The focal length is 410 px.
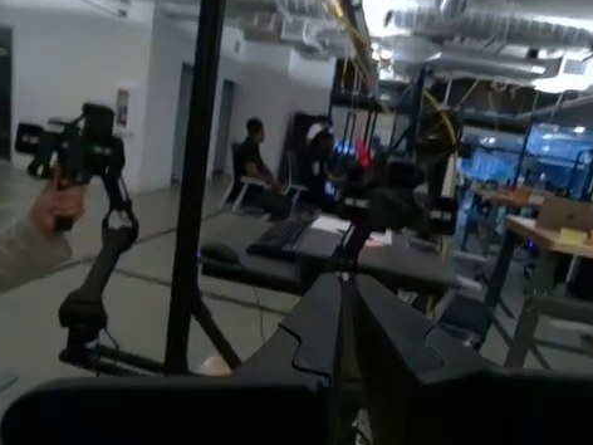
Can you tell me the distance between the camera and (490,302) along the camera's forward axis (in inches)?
99.91

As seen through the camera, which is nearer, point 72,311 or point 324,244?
point 72,311

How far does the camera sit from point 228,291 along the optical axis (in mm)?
3031

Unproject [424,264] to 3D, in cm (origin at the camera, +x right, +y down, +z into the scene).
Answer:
(37.1, 12.3, 118.0)

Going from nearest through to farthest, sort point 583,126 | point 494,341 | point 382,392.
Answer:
point 382,392, point 494,341, point 583,126

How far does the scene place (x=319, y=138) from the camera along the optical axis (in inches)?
181.75

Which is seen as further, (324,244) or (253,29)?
(253,29)

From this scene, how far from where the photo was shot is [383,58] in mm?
4789

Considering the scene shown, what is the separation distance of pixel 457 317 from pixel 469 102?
3.59m

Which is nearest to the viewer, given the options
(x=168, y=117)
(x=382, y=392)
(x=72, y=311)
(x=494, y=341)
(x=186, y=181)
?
(x=382, y=392)

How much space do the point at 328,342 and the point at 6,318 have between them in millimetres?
2673

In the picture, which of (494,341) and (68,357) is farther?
(494,341)

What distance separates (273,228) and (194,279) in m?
0.67

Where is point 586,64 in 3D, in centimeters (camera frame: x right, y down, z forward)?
(319.2, -173.6, 438.8)

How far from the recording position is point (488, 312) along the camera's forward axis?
2.33 m

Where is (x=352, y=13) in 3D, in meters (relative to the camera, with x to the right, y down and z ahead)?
(0.466, -1.741, 3.377)

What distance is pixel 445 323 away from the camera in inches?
83.87

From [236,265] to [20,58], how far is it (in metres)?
5.29

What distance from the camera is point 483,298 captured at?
255.8 centimetres

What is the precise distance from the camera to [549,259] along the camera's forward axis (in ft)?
6.66

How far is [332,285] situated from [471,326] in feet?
7.47

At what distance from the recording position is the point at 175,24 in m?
5.12

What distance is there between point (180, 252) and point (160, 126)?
193.57 inches
